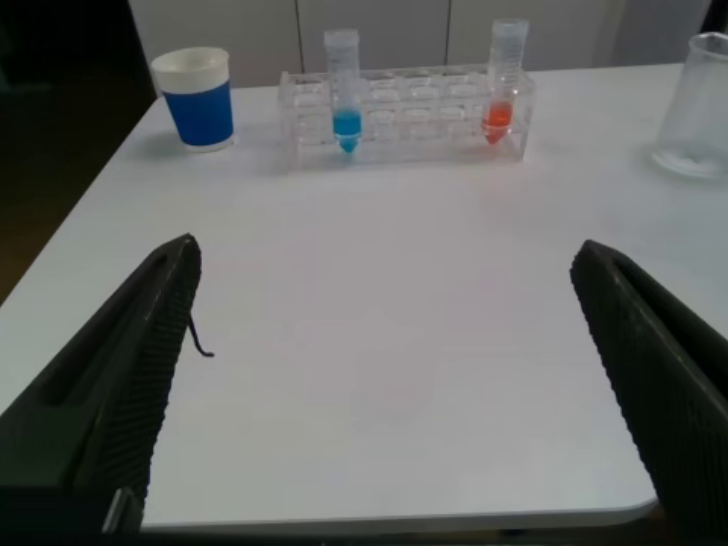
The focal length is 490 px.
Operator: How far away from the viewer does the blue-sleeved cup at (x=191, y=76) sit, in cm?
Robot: It's about 47.7 cm away.
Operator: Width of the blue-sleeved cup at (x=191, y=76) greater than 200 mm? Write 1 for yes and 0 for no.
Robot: 0
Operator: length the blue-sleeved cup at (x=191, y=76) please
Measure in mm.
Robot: It comes to about 106 mm.
